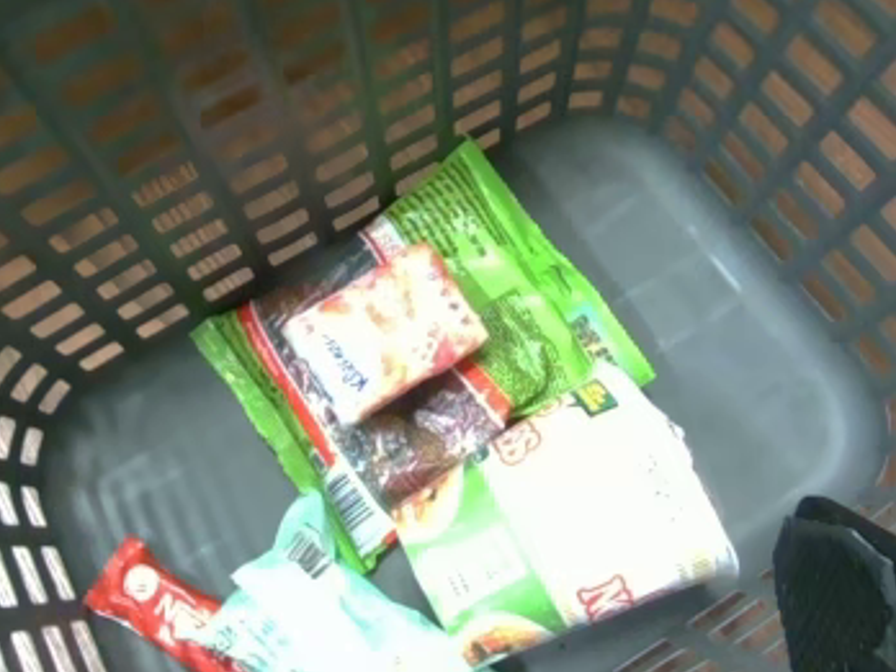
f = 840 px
Along the approach axis only, how far from the fingertips to the packet seen at x=374, y=459?

8.6 inches

